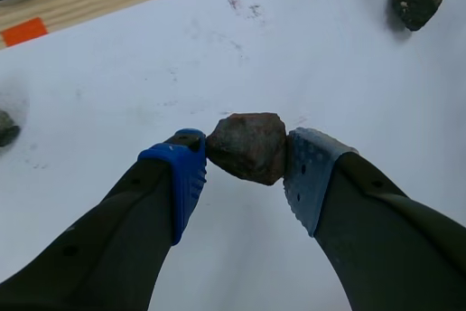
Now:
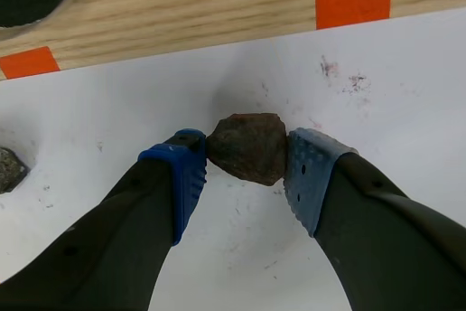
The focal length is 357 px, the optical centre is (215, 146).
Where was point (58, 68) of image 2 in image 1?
[46, 32]
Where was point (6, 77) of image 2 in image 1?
[6, 45]
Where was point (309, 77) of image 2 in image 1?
[223, 11]
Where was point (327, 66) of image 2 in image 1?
[233, 1]
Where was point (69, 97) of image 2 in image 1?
[55, 54]
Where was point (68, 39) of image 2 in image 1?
[54, 9]
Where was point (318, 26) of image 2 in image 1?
out of view
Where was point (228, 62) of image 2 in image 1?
[167, 9]
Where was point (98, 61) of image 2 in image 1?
[77, 22]
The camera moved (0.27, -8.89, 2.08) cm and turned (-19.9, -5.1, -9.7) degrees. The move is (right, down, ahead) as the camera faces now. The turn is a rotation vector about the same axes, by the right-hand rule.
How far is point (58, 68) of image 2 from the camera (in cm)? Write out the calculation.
Same point in image 1: (46, 32)
Lens distortion: small
With the camera's turn undone = (46, 32) rotated by (19.9, 5.1, 9.7) degrees = (89, -152)
Parallax in y = -152 − 68 = -220 px
Pixels from centre = -152 − 146 = -298 px
Depth = (focal length × move down − pixels from centre × move ahead) / parallax = (357 × (-8.89) − (-298) × 2.08) / (-220) = (-3173.73 − (-619.84)) / (-220) = -2553.89 / (-220) = 11.6 cm
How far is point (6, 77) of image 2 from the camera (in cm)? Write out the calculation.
Same point in image 1: (6, 45)
Lens distortion: small
With the camera's turn undone = (6, 45) rotated by (19.9, 5.1, 9.7) degrees = (44, -140)
Parallax in y = -140 − 77 = -217 px
Pixels from centre = -140 − 146 = -286 px
Depth = (focal length × move down − pixels from centre × move ahead) / parallax = (357 × (-8.89) − (-286) × 2.08) / (-217) = (-3173.73 − (-594.88)) / (-217) = -2578.85 / (-217) = 11.9 cm
